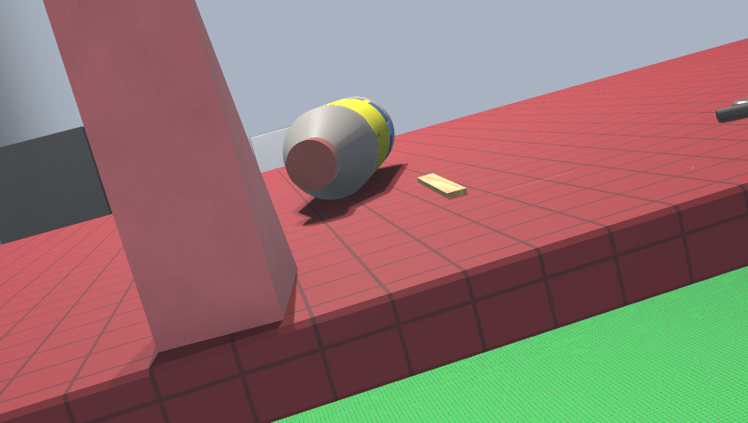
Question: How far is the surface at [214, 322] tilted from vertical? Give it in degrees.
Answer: ~0 degrees

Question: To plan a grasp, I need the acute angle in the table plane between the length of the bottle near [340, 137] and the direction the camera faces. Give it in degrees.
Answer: ~11 degrees

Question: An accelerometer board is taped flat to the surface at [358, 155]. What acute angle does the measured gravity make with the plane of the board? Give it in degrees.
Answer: ~10 degrees

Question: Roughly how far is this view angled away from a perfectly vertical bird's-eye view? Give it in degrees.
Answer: ~80 degrees

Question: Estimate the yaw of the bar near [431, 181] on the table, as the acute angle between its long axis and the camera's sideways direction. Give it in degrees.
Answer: ~83 degrees

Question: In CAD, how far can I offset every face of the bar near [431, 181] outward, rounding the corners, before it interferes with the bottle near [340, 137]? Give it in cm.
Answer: ~3.1 cm

